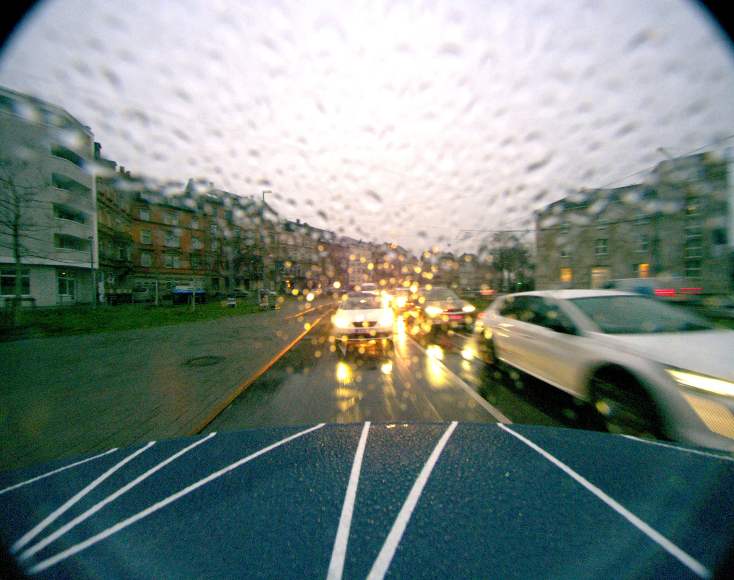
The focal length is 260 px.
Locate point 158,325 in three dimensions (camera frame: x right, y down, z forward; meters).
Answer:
(-9.17, 1.43, 11.24)

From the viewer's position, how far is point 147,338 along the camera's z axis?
823 cm

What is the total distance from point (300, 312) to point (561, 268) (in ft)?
123

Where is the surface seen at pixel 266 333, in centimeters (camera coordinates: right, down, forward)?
(-377, 151, 955)

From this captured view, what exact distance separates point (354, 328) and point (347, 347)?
2.52 ft

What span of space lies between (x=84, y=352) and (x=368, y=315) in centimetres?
726

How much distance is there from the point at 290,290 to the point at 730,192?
6940cm

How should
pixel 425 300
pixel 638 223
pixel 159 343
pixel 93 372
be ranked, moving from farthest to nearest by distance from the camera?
pixel 638 223 → pixel 425 300 → pixel 159 343 → pixel 93 372

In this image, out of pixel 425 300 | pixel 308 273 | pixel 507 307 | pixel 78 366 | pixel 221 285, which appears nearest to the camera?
pixel 507 307

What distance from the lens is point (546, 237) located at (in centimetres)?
3776

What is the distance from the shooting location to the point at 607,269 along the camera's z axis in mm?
34188

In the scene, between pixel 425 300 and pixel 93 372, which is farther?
pixel 425 300

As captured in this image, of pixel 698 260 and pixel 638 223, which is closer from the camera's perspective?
pixel 698 260

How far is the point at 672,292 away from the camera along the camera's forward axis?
14329 mm

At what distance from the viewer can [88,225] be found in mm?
27702

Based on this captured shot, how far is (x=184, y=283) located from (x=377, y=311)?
4931 centimetres

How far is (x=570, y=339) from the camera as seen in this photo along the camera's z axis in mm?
3162

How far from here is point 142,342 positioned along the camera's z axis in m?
7.77

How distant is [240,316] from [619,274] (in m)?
44.1

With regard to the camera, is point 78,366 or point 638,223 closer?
point 78,366

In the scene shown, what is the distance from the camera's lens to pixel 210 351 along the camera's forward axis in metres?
6.80

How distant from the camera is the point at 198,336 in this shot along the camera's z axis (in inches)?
349

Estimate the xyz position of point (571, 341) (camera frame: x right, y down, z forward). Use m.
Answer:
(2.54, 0.61, 3.23)
